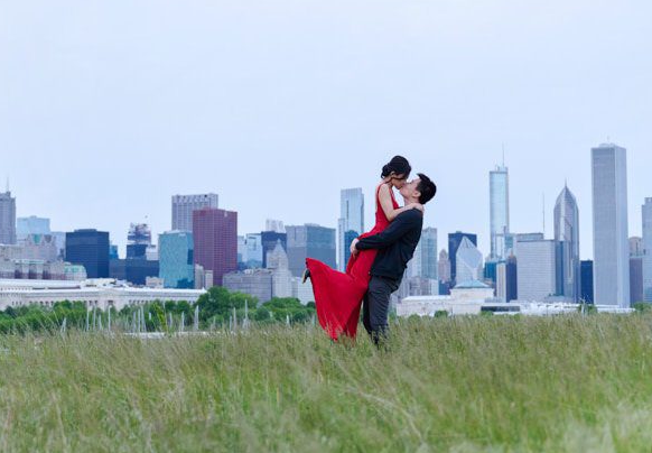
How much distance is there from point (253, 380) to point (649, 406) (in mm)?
3948

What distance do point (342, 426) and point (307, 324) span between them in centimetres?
747

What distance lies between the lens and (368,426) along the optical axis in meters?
6.59

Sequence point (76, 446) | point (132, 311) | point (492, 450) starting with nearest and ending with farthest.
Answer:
point (492, 450) → point (76, 446) → point (132, 311)

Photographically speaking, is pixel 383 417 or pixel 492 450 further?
pixel 383 417

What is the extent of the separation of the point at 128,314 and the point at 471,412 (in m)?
12.0

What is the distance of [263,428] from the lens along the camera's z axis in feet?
24.1

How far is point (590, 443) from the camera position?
5490 millimetres

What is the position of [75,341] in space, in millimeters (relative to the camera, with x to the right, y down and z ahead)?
(-3296, 1509, 13712)

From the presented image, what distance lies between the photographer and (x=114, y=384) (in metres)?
10.3

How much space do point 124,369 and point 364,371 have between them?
3420 millimetres

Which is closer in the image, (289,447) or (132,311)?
(289,447)

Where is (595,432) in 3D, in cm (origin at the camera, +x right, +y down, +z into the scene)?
(156, 119, 585)

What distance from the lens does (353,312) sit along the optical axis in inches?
407

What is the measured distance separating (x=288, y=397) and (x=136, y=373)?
2596mm

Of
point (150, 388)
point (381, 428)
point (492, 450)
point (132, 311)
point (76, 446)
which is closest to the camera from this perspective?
point (492, 450)

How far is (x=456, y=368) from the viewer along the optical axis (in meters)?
8.20

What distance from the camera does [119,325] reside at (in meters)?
15.2

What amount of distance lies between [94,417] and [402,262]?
10.6ft

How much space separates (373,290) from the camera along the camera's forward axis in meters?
10.1

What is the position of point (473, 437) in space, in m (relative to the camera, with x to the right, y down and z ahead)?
(0.90, 1.28, 6.20)

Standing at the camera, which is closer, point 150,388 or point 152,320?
point 150,388

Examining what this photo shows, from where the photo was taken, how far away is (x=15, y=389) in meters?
11.2
